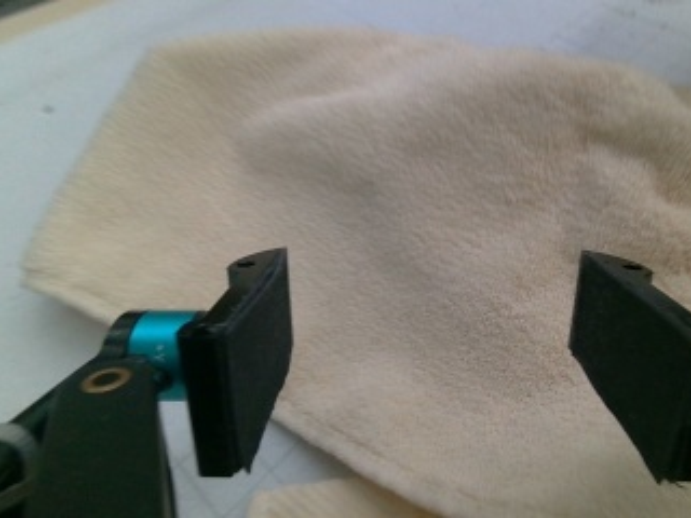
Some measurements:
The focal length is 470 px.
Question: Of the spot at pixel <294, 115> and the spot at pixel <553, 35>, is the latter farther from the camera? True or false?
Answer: True

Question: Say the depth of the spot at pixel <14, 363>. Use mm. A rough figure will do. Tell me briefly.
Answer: The camera is 186 mm from the spot at pixel <14, 363>.

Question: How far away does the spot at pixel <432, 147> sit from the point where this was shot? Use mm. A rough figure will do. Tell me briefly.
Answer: I'd estimate 186 mm.

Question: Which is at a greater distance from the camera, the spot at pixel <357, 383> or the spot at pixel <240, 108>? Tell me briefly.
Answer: It's the spot at pixel <240, 108>.

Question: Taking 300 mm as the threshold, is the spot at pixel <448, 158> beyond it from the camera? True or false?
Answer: False

